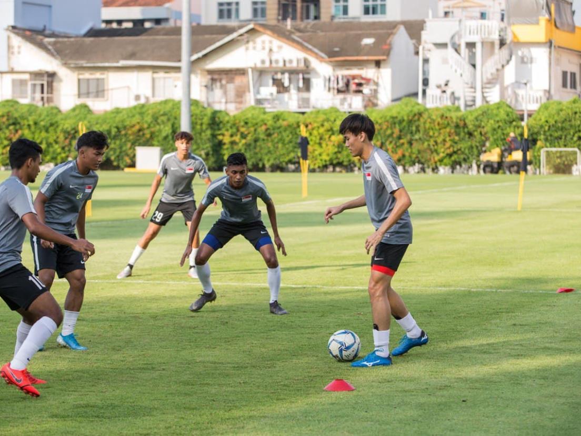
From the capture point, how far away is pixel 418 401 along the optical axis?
747cm

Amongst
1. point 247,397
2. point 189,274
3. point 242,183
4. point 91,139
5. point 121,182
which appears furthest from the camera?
point 121,182

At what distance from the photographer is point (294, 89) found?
240ft

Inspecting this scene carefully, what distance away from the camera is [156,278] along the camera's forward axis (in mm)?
14851

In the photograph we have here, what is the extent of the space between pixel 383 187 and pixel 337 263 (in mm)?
7733

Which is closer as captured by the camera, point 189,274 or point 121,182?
point 189,274

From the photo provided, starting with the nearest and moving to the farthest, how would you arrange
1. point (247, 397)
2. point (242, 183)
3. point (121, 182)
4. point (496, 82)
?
point (247, 397) < point (242, 183) < point (121, 182) < point (496, 82)

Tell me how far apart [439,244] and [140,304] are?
821 cm

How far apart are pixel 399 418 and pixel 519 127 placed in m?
47.9

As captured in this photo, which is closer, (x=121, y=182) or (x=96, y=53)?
(x=121, y=182)

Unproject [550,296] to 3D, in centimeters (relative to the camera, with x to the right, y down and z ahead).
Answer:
(318, 96, 1291)

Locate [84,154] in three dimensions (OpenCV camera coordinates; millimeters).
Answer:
(-1882, -584, 9585)

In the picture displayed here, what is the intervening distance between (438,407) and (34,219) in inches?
125

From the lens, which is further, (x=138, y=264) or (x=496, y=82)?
(x=496, y=82)

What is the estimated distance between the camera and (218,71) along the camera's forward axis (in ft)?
245

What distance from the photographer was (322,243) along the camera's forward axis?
19.6 m

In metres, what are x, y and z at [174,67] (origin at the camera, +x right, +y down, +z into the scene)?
(-8.14, -10.57, 73.65)

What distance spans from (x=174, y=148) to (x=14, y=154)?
47804 mm

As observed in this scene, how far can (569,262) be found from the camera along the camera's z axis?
54.2 feet

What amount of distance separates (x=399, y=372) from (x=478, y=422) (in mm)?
1693

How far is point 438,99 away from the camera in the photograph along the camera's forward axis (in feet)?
221

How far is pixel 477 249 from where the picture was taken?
60.2ft

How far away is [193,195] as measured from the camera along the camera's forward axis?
15.6 metres
